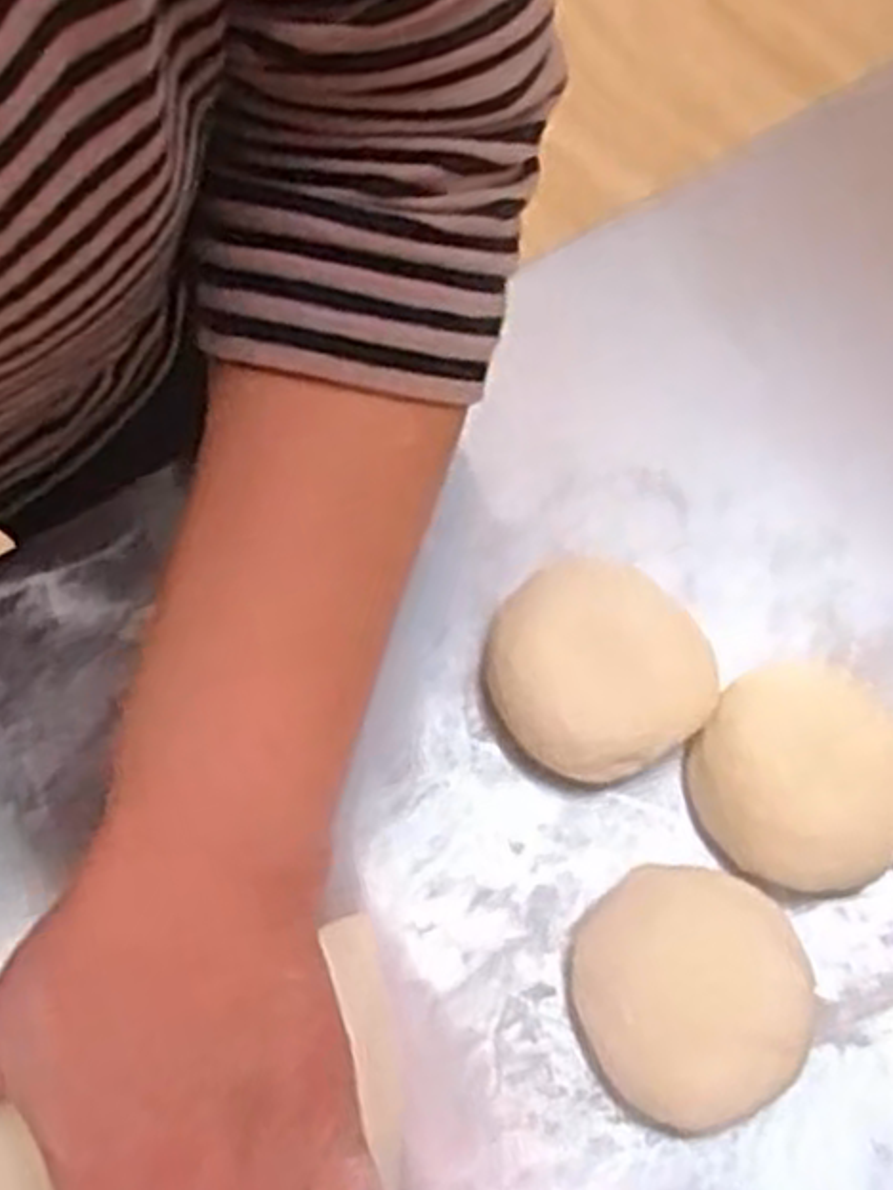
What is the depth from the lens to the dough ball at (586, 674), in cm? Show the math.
Opposite edges: (480, 677), (720, 677)
True span across the line of sight ≈ 7.1 cm
Apparent span = 720 - 480 = 240 px
Focal length ≈ 1410 px
Depth = focal length × true span / apparent span = 1410 × 7.1 / 240 = 41.7 cm
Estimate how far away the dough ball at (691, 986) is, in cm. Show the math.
Opposite edges: (691, 866), (691, 1139)
True span across the line of sight ≈ 7.4 cm
Apparent span = 1139 - 866 = 273 px
Depth = focal length × true span / apparent span = 1410 × 7.4 / 273 = 38.2 cm
